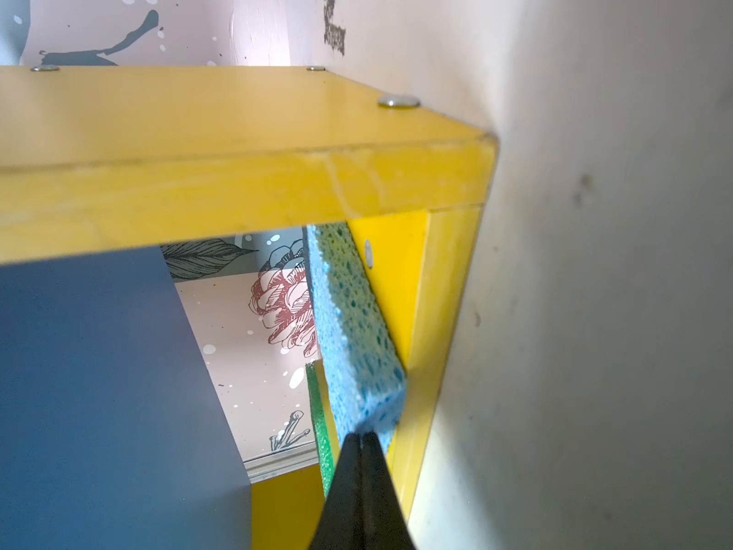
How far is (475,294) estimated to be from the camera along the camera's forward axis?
0.071m

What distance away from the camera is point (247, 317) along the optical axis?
57.3 centimetres

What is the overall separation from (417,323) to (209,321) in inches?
22.35

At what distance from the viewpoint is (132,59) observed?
33.8 centimetres

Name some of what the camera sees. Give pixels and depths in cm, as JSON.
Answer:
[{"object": "light blue sponge", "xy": [351, 333], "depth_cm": 9.3}]

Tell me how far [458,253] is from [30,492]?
0.158 m

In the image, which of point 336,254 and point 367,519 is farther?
point 336,254

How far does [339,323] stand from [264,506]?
47.4 cm

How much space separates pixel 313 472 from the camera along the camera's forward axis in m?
0.481

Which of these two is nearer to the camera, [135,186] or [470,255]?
[135,186]

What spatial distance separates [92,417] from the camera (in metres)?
0.142

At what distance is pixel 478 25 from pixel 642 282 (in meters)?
0.049

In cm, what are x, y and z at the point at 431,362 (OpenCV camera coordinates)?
(1.8, 2.2, 8.6)

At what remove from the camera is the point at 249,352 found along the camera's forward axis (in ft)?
2.031

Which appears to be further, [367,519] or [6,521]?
[6,521]

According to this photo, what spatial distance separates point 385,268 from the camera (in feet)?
0.293

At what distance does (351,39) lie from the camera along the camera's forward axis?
0.411 ft

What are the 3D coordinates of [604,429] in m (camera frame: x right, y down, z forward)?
(0.034, 0.021, 0.046)
